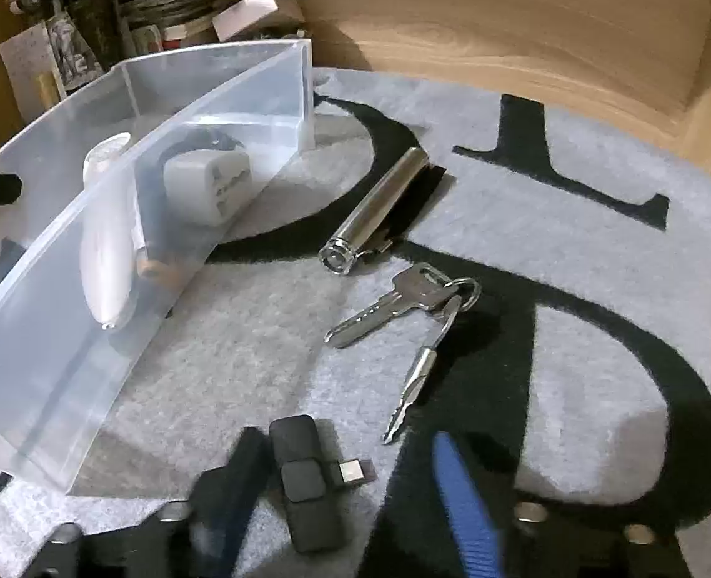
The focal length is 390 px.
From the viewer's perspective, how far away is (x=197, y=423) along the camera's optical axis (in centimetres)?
12.3

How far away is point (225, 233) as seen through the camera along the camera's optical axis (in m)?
0.192

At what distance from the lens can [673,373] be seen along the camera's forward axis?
13.3 centimetres

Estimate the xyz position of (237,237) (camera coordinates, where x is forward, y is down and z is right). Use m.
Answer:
(0.190, -0.028, -0.060)

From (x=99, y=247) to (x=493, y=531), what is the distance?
0.137m

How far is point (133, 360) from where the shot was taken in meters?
0.140

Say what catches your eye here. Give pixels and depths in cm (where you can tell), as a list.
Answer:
- small black rectangular USB dongle (307, 482): 10.4 cm
- ring (476, 296)
- silver metal cylinder (374, 210): 18.5 cm

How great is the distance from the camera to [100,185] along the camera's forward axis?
100 millimetres

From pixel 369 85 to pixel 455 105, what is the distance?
0.272ft

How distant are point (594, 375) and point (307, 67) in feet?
0.746

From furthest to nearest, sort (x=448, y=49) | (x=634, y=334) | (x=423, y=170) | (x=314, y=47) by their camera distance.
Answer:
(x=314, y=47), (x=448, y=49), (x=423, y=170), (x=634, y=334)

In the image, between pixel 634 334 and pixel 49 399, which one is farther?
pixel 634 334

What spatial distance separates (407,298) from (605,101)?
37.2 cm

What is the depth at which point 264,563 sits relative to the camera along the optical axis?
0.298 feet

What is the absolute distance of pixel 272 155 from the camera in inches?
8.52

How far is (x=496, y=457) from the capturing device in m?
0.114

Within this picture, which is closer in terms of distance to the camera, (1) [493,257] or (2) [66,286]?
(2) [66,286]

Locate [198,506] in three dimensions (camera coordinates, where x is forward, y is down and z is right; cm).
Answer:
(7.0, 4.7, -3.5)
